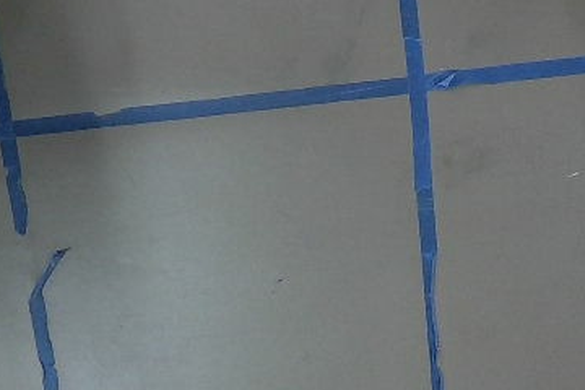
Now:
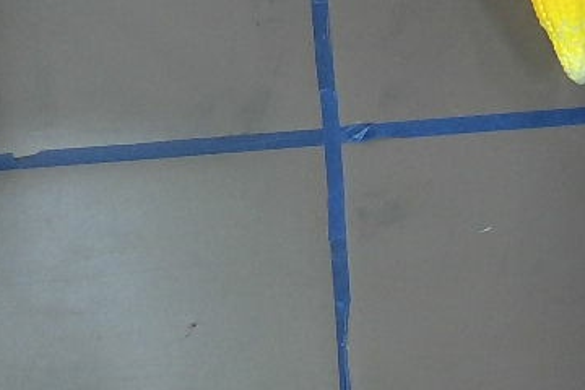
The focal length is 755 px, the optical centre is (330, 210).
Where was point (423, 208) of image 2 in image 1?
[510, 155]
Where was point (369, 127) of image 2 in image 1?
[455, 74]
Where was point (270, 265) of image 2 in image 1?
[356, 218]
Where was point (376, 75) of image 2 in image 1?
[461, 20]
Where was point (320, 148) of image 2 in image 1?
[406, 97]
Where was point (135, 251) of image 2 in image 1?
[220, 207]
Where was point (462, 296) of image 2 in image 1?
[549, 243]
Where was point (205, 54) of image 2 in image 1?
[288, 4]
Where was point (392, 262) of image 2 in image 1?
[479, 210]
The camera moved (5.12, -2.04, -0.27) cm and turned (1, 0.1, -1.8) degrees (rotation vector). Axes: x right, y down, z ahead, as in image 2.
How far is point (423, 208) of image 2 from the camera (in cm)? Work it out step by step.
Match in image 1: (510, 155)
Lens distortion: small
Without the rotation = (510, 155) rotated by (-1, -0.1, 1.8) degrees = (510, 174)
Parallax in x = 510 - 423 = 87 px
Pixels from centre = 510 - 330 = 180 px
Depth = (focal length * move right - pixels from centre * move ahead) / parallax = (755 * 5.12 - 180 * (-0.27)) / 87 = (3865.6 - (-48.6)) / 87 = 3914.2 / 87 = 45.0 cm
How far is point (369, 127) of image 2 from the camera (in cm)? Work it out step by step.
Match in image 1: (455, 74)
Lens distortion: small
Without the rotation = (455, 74) rotated by (-1, -0.1, 1.8) degrees = (457, 92)
Parallax in x = 457 - 369 = 88 px
Pixels from centre = 457 - 330 = 127 px
Depth = (focal length * move right - pixels from centre * move ahead) / parallax = (755 * 5.12 - 127 * (-0.27)) / 88 = (3865.6 - (-34.29)) / 88 = 3899.89 / 88 = 44.3 cm
